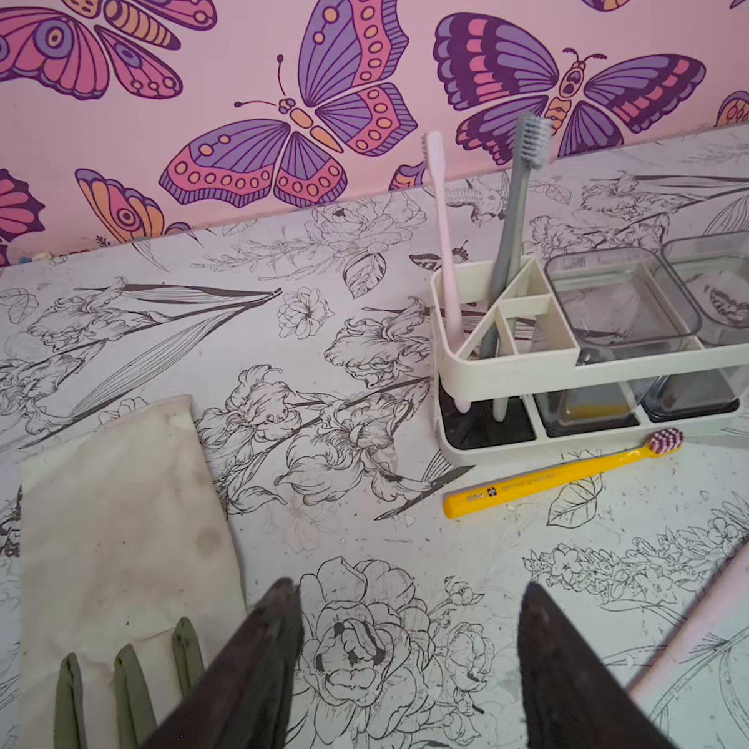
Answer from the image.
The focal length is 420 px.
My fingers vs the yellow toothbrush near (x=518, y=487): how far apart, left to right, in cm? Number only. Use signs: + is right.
7.7
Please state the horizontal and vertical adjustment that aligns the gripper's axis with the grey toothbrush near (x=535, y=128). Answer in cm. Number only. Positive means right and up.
6.7, 9.3
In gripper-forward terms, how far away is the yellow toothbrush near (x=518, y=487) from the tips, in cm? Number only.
16.4
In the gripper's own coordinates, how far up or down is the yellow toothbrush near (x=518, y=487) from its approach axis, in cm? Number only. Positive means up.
-11.6
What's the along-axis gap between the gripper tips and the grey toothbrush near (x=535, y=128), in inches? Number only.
7.4
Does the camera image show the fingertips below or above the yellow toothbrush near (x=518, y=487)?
below
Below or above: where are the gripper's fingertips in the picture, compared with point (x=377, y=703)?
above
